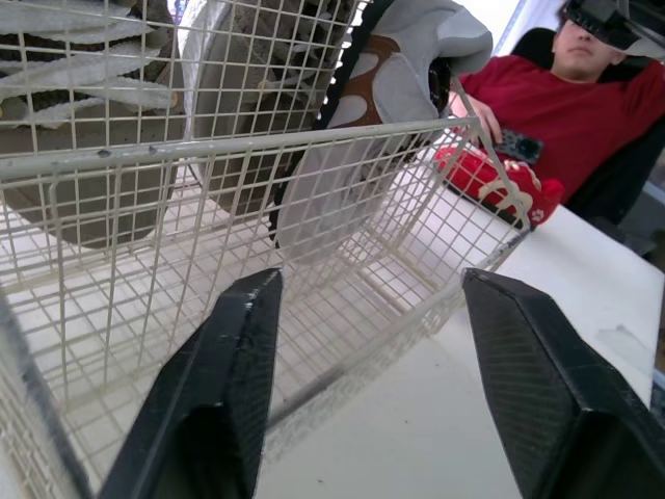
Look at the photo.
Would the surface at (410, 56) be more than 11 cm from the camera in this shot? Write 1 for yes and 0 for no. 1
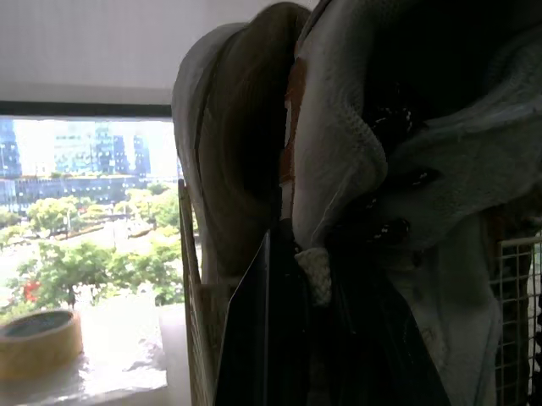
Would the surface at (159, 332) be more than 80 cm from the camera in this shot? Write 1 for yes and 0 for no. 0
